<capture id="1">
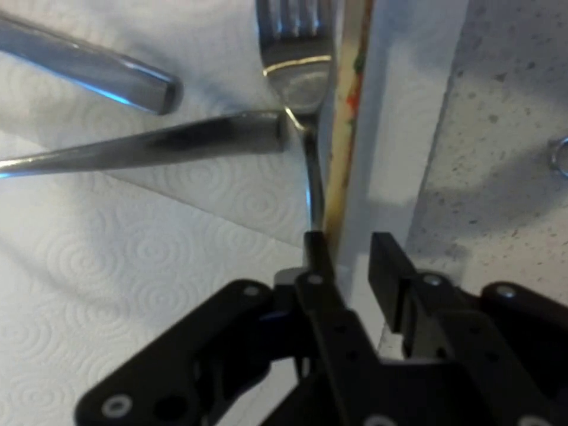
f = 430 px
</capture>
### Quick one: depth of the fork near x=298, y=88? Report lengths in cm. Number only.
16.2

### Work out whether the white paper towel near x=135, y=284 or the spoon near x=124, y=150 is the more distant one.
white paper towel

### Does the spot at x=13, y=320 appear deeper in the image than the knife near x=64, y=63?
Yep.

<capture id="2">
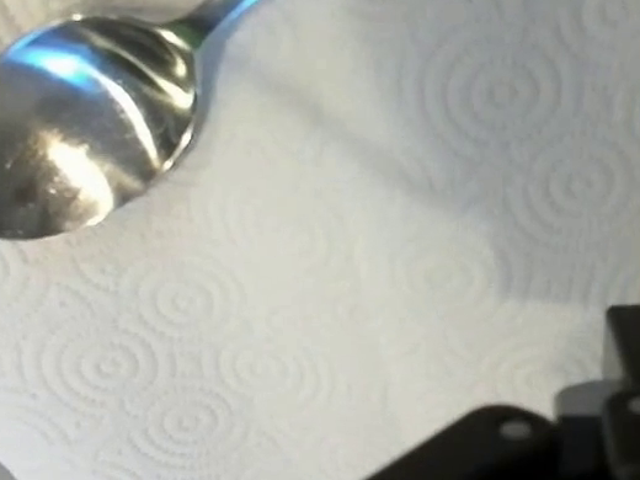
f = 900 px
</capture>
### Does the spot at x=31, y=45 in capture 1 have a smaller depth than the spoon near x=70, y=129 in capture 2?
Yep.

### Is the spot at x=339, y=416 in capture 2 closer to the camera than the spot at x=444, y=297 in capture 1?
Nope.

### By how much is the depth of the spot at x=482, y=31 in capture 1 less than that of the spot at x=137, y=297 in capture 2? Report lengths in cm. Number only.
8.6

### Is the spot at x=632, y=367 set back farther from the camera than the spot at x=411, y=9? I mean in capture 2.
Nope.

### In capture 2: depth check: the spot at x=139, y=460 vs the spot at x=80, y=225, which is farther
spot at x=139, y=460

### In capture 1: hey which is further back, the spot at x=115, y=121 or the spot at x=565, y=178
spot at x=565, y=178

